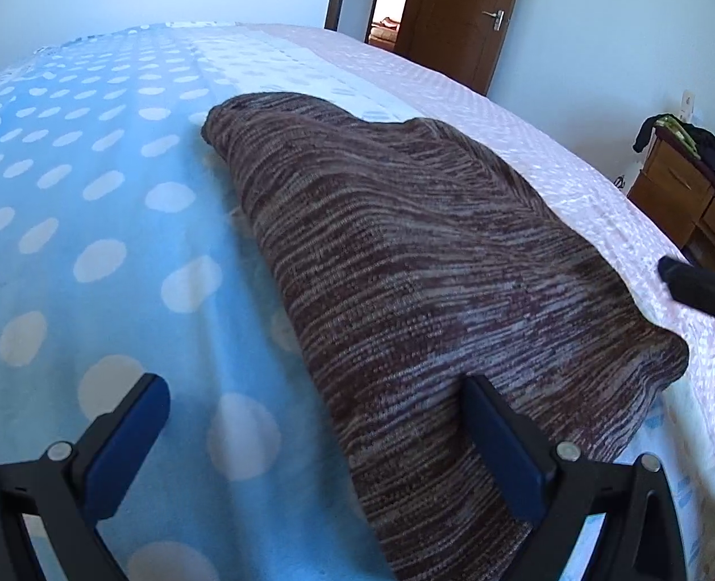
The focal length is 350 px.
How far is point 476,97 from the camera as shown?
61.1 centimetres

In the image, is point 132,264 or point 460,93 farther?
point 460,93

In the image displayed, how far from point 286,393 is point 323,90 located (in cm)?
37.0

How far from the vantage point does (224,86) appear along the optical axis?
1.026 ft

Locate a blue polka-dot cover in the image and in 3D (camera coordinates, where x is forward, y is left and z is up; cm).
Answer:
(38, 261), at (12.3, 16.4, 1.4)

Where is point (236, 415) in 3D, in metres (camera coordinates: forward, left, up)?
(0.106, 0.039, -0.042)

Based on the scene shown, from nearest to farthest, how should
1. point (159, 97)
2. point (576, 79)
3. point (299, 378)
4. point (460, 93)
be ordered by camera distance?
point (299, 378), point (159, 97), point (460, 93), point (576, 79)

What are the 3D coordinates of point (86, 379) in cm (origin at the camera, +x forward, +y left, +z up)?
(9.8, 9.9, -3.5)

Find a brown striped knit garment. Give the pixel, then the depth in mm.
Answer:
[412, 276], 113 mm

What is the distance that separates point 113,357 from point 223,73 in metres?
0.40

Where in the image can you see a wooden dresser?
(702, 196)

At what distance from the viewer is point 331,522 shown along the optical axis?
0.09 m

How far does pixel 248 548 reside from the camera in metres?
0.08

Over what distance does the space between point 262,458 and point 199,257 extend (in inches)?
3.79

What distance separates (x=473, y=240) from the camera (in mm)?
146

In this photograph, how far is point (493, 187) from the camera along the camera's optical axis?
0.20 meters

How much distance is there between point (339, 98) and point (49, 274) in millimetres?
347

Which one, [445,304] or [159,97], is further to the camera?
[159,97]

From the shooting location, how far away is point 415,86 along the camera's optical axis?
1.709 feet

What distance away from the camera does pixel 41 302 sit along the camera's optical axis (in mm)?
111
